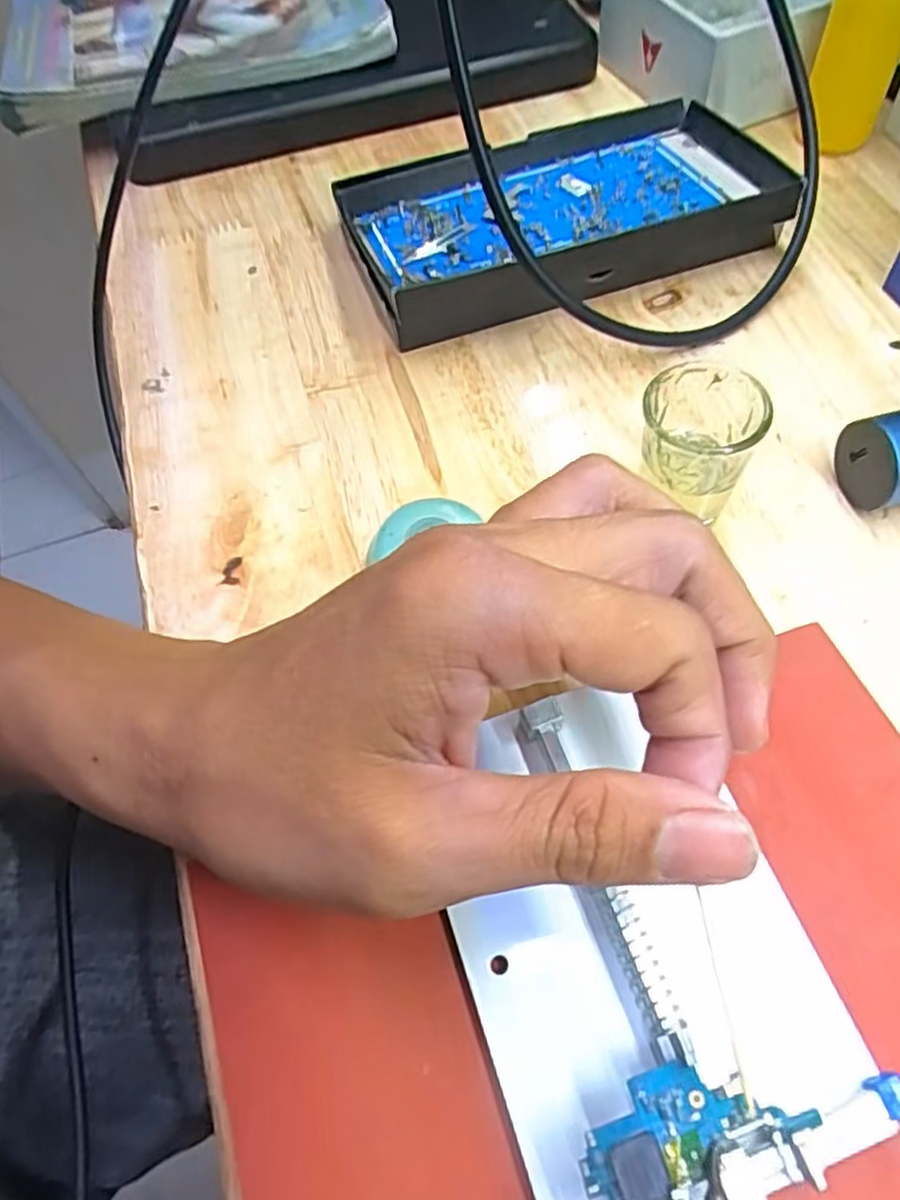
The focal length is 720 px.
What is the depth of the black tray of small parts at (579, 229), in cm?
31.1
